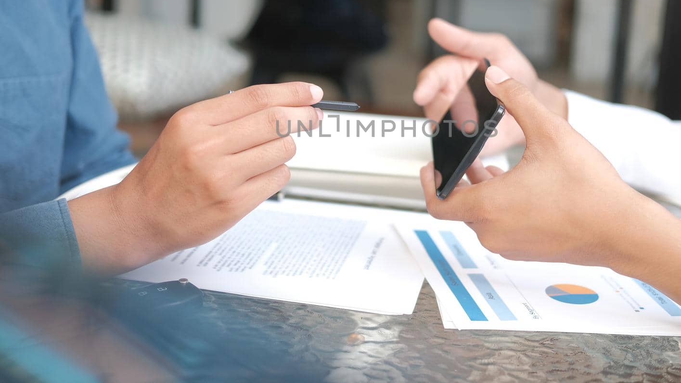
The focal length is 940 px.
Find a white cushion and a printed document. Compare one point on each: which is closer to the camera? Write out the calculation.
White cushion: pixel (162, 65), depth ≈ 169.6 cm
Printed document: pixel (305, 259), depth ≈ 84.1 cm
Compare the depths: 84.1 < 169.6
Closer: printed document
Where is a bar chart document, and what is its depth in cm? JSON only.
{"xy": [537, 291], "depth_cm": 80.6}
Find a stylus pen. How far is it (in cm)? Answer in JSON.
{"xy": [337, 106], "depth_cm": 80.5}
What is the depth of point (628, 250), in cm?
75.3
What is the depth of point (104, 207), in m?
0.81
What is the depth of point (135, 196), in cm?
79.9
